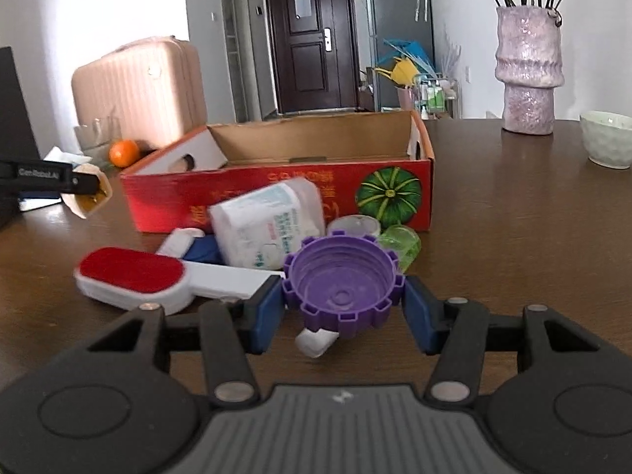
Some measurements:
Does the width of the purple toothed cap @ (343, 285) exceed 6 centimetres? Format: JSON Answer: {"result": false}
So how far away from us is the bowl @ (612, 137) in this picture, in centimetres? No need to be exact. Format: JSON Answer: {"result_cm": 41}
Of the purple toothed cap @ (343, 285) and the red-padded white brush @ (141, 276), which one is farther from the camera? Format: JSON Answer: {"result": "red-padded white brush"}
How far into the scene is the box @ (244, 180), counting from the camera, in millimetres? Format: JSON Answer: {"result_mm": 339}
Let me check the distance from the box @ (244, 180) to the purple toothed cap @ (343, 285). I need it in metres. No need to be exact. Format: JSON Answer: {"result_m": 0.23}
